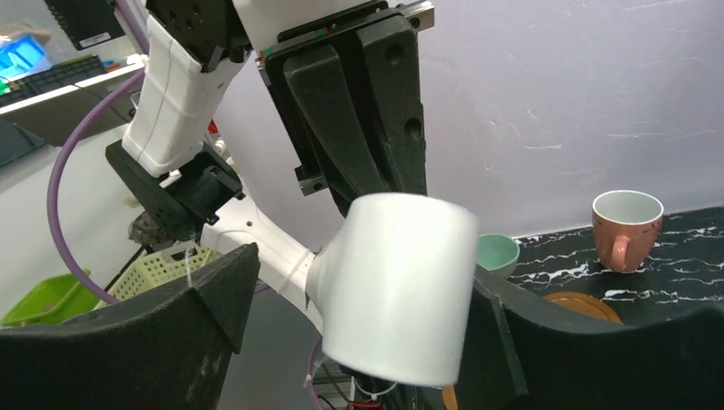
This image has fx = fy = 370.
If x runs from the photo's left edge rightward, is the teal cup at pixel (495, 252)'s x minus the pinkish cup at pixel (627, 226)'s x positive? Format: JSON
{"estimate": "no"}

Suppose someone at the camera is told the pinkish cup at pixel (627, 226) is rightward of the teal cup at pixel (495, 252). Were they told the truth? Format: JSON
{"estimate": "yes"}

